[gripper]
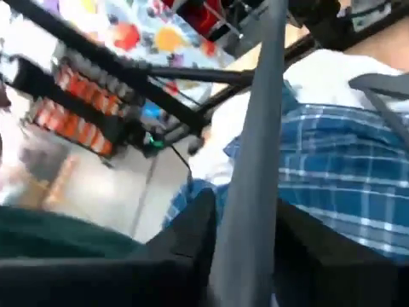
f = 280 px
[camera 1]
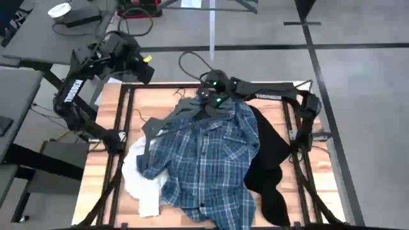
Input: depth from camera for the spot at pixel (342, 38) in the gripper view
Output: 15.7 inches
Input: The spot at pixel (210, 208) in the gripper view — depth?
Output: 3.3 inches
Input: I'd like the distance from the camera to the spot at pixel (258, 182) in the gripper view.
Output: 2.8 inches
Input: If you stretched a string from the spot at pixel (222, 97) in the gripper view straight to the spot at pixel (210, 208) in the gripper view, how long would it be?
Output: 22.0 inches
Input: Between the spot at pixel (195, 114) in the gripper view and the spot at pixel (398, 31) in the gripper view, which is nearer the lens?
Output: The spot at pixel (398, 31) in the gripper view
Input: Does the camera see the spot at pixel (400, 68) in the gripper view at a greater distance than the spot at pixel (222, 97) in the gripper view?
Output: No
